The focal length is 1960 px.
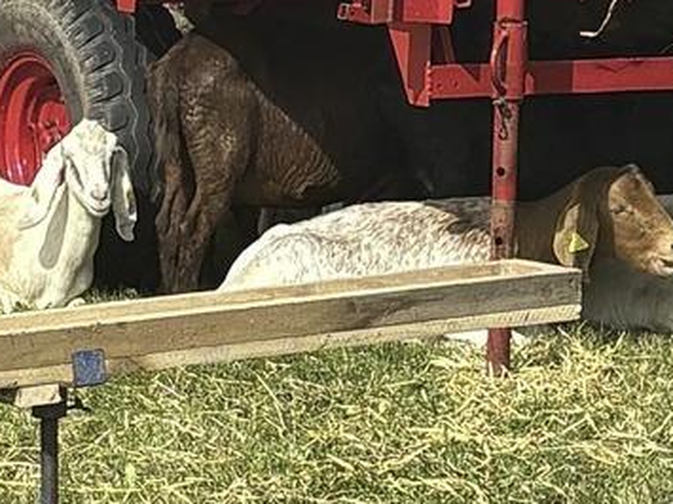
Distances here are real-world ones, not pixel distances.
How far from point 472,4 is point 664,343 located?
140 centimetres

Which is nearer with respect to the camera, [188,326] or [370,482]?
[188,326]

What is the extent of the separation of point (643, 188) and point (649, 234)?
0.16m

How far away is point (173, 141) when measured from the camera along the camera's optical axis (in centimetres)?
749

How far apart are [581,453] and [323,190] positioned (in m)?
2.29

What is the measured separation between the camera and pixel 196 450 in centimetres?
563

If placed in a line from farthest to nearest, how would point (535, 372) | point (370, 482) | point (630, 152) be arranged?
point (630, 152), point (535, 372), point (370, 482)

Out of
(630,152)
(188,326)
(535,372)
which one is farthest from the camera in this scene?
(630,152)

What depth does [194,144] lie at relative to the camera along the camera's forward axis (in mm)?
7465

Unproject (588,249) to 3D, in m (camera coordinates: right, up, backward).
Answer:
(0.87, 0.01, -6.72)

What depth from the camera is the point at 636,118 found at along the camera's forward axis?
803cm

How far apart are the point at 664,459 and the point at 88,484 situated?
166cm

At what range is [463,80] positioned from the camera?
20.7ft

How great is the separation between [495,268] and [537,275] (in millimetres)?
142

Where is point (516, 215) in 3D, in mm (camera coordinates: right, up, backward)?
(640, 131, -6951)

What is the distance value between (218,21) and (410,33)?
151 cm

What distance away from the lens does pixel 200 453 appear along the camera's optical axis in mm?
5591

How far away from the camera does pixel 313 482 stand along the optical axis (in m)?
5.34

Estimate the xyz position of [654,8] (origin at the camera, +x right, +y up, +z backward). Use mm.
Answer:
(1208, 924, -7390)

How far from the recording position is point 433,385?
6340 millimetres

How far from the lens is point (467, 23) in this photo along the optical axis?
747 cm

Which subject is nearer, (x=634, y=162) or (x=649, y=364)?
(x=649, y=364)

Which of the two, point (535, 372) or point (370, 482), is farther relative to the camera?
point (535, 372)
